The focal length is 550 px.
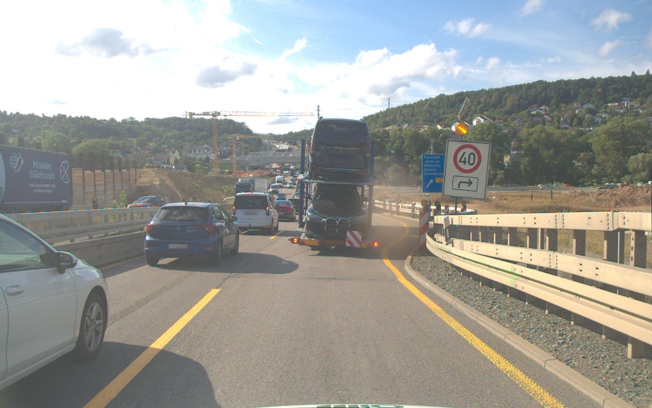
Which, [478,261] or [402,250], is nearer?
[478,261]

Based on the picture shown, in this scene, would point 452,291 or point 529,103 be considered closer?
point 452,291

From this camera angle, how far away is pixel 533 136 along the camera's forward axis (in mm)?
15049

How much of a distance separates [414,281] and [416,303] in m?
2.33

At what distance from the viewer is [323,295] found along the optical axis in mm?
9041

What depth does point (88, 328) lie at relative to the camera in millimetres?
5065

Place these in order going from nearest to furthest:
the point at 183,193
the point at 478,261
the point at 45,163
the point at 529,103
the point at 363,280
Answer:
the point at 478,261, the point at 363,280, the point at 529,103, the point at 45,163, the point at 183,193

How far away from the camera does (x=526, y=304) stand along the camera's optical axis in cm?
786

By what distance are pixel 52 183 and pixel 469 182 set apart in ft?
87.7

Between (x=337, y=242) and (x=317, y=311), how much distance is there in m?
7.75

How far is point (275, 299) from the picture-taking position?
8770 mm

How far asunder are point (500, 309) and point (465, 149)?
29.1ft

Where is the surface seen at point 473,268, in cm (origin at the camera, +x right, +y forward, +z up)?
(235, 909, -106)

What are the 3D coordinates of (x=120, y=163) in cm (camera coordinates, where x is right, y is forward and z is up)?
(-2672, 6957, 456)

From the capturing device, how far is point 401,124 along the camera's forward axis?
639 inches

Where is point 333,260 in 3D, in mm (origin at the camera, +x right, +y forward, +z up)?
(74, 14716, -1543)

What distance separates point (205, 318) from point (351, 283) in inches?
153

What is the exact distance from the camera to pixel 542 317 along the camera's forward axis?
6.97m

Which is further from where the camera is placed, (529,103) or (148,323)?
(529,103)

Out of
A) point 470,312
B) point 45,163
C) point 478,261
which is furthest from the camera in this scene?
point 45,163

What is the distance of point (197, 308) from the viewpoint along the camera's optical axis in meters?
7.91

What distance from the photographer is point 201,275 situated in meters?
11.5

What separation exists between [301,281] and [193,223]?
3099mm
